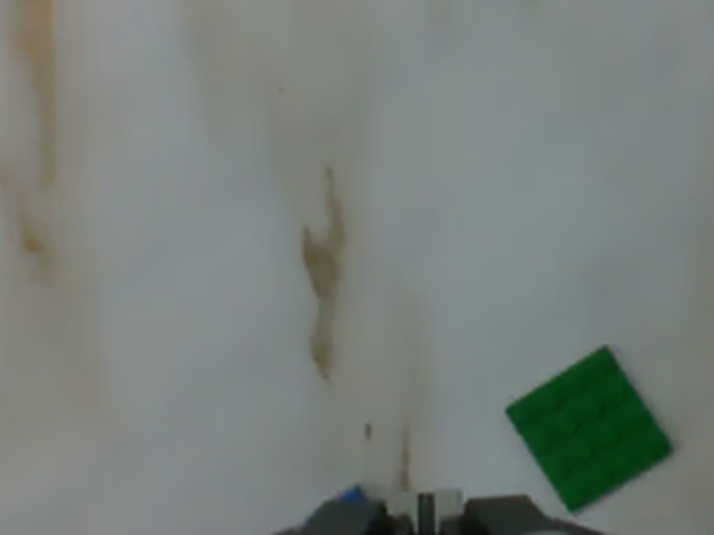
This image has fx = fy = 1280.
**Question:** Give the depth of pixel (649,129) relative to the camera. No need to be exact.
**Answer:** roughly 33 centimeters

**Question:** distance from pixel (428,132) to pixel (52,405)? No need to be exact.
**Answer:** roughly 13 centimeters

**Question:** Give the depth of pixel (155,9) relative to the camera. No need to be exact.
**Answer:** roughly 35 centimeters

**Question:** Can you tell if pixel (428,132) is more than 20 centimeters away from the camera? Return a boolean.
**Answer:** true

